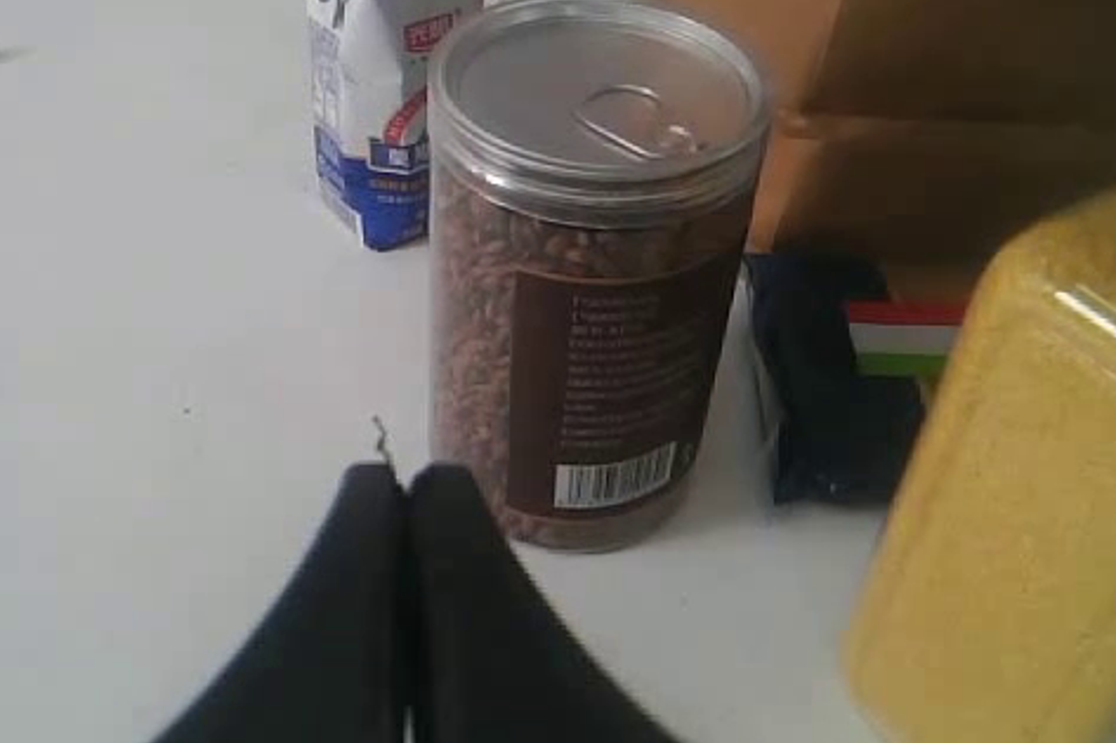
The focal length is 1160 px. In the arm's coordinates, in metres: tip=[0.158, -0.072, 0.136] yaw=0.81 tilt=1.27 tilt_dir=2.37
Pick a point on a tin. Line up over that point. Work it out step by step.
Tin: pixel (593, 267)
Spot straight below the gripper: below the picture
Gap right in the picture ~ 0.042 m
Gap up in the picture ~ 0.110 m
Picture right, in the arm's axes = (cos(yaw), sin(yaw)) = (cos(0.81), sin(0.81)) = (0.689, 0.724)
Picture up, in the arm's axes = (-sin(yaw), cos(yaw)) = (-0.724, 0.689)
Move = gap right * picture right + gap up * picture up = 0.042 * (0.689, 0.724) + 0.110 * (-0.724, 0.689) = (-0.051, 0.106) m
Goal = tip + move = (0.158, -0.072) + (-0.051, 0.106) = (0.107, 0.034) m
Distance to move = sqrt((-0.051)**2 + 0.106**2) = 0.118 m
Lined up before moving (within 0.02 m)? 0.118 >= 0.02, so no
